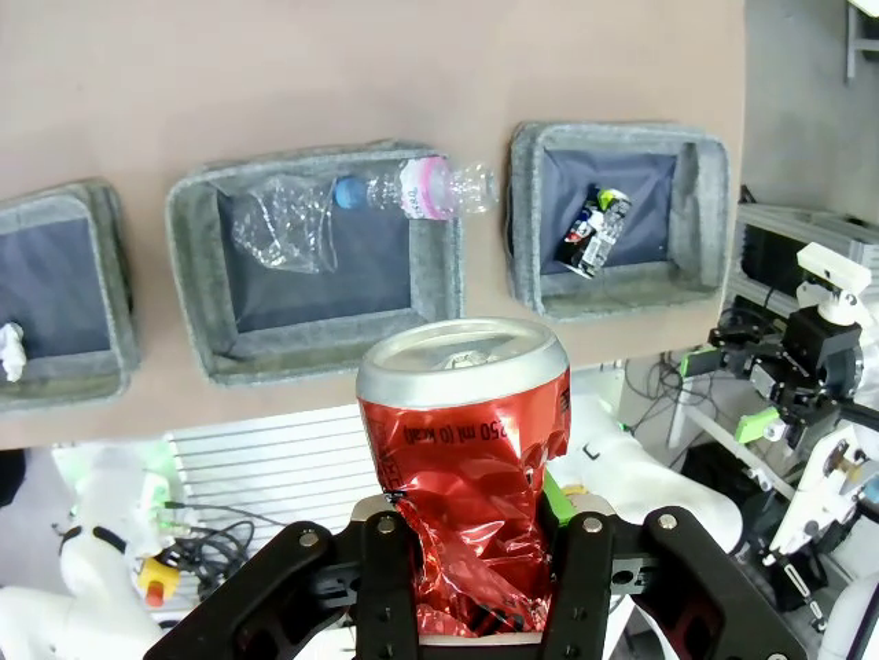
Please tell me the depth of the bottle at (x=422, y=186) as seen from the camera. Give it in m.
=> 0.438 m
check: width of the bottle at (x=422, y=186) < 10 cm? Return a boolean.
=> True
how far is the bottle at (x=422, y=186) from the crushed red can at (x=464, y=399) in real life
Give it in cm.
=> 36.6 cm
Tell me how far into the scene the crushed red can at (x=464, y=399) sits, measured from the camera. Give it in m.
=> 0.104 m
